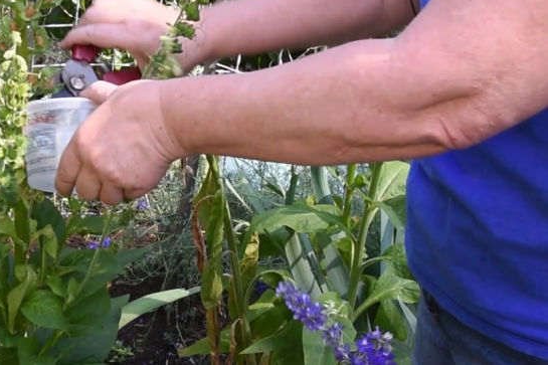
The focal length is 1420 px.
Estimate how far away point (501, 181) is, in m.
1.088
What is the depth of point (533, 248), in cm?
109.2
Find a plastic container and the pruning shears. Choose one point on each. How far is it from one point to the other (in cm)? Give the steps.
Plastic container: at (51, 136), depth: about 115.5 cm
Pruning shears: at (87, 72), depth: about 125.8 cm
Offset across the image: about 6.0 cm
Depth offset = 125.8 - 115.5 = 10.3 cm
Distance = sqrt(offset across the image^2 + depth offset^2) = sqrt(6.0^2 + 10.3^2) = 11.9 cm
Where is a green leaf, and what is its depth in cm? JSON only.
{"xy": [213, 236], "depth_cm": 153.7}
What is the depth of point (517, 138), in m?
1.063
